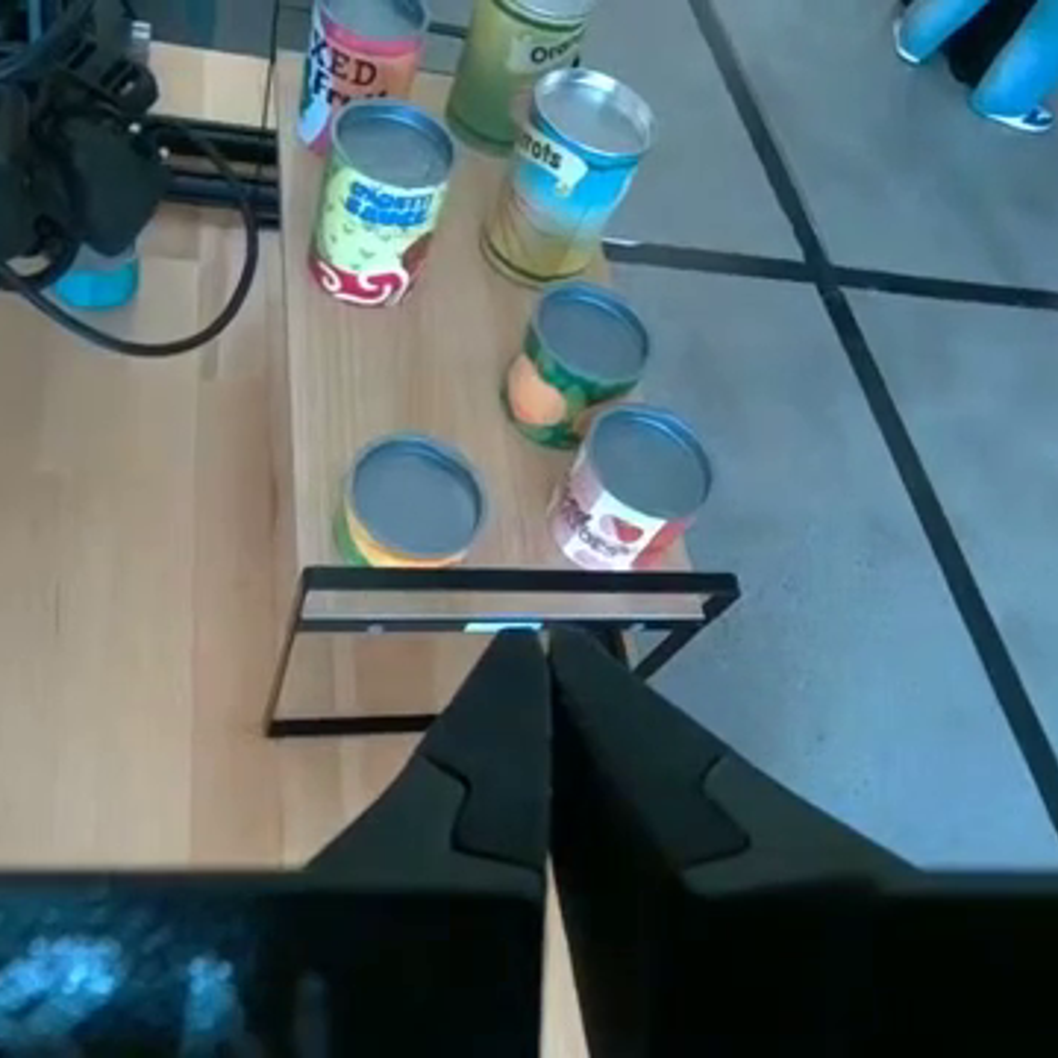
- Working rightmost-first in the camera view, which should be grasped before the other, the green can at x=577, y=368 or the red can at x=368, y=57?
= the green can
- Which of the red can at x=368, y=57 or the green can at x=577, y=368 would a wiper moving upward from the image's bottom border reach sooner?
= the green can
